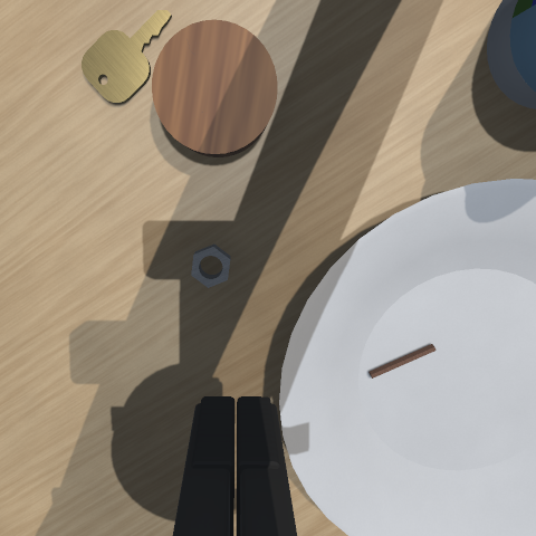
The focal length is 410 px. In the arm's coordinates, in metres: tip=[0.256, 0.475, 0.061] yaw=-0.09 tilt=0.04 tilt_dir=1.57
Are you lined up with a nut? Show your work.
Nut: pixel (204, 276)
Spot straight below the gripper: (236, 339)
Gap right in the picture: about -0.014 m
Gap up in the picture: about 0.033 m
Picture right, in the arm's axes = (cos(yaw), sin(yaw)) = (cos(-0.09), sin(-0.09)) = (0.996, -0.090)
Picture up, in the arm's axes = (-sin(yaw), cos(yaw)) = (0.090, 0.996)
Move = gap right * picture right + gap up * picture up = -0.014 * (0.996, -0.090) + 0.033 * (0.090, 0.996) = (-0.011, 0.034) m
Goal = tip + move = (0.256, 0.475) + (-0.011, 0.034) = (0.245, 0.509) m
Length of the move = sqrt((-0.011)^2 + 0.034^2) = 0.036 m
Lined up (within 0.02 m)? 0.036 >= 0.02, so no
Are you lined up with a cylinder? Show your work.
Cylinder: pixel (214, 87)
Spot straight below the gripper: (236, 339)
Gap right in the picture: about -0.009 m
Gap up in the picture: about 0.107 m
Picture right, in the arm's axes = (cos(yaw), sin(yaw)) = (cos(-0.09), sin(-0.09)) = (0.996, -0.090)
Picture up, in the arm's axes = (-sin(yaw), cos(yaw)) = (0.090, 0.996)
Move = gap right * picture right + gap up * picture up = -0.009 * (0.996, -0.090) + 0.107 * (0.090, 0.996) = (0.001, 0.107) m
Goal = tip + move = (0.256, 0.475) + (0.001, 0.107) = (0.257, 0.582) m
Length of the move = sqrt(0.001^2 + 0.107^2) = 0.107 m
Lined up (within 0.02 m)? 0.107 >= 0.02, so no
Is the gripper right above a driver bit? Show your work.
Driver bit: pixel (402, 361)
Spot straight below the gripper: (236, 339)
Gap right in the picture: about 0.076 m
Gap up in the picture: about -0.006 m
Picture right, in the arm's axes = (cos(yaw), sin(yaw)) = (cos(-0.09), sin(-0.09)) = (0.996, -0.090)
Picture up, in the arm's axes = (-sin(yaw), cos(yaw)) = (0.090, 0.996)
Move = gap right * picture right + gap up * picture up = 0.076 * (0.996, -0.090) + (-0.006) * (0.090, 0.996) = (0.075, -0.013) m
Goal = tip + move = (0.256, 0.475) + (0.075, -0.013) = (0.331, 0.462) m
Length of the move = sqrt(0.075^2 + (-0.013)^2) = 0.076 m
Lined up (within 0.02 m)? 0.076 >= 0.02, so no
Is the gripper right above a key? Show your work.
Key: pixel (122, 59)
Spot straight below the gripper: (236, 339)
Gap right in the picture: about -0.047 m
Gap up in the picture: about 0.121 m
Picture right, in the arm's axes = (cos(yaw), sin(yaw)) = (cos(-0.09), sin(-0.09)) = (0.996, -0.090)
Picture up, in the arm's axes = (-sin(yaw), cos(yaw)) = (0.090, 0.996)
Move = gap right * picture right + gap up * picture up = -0.047 * (0.996, -0.090) + 0.121 * (0.090, 0.996) = (-0.036, 0.125) m
Goal = tip + move = (0.256, 0.475) + (-0.036, 0.125) = (0.220, 0.600) m
Length of the move = sqrt((-0.036)^2 + 0.125^2) = 0.130 m
Lined up (within 0.02 m)? 0.130 >= 0.02, so no
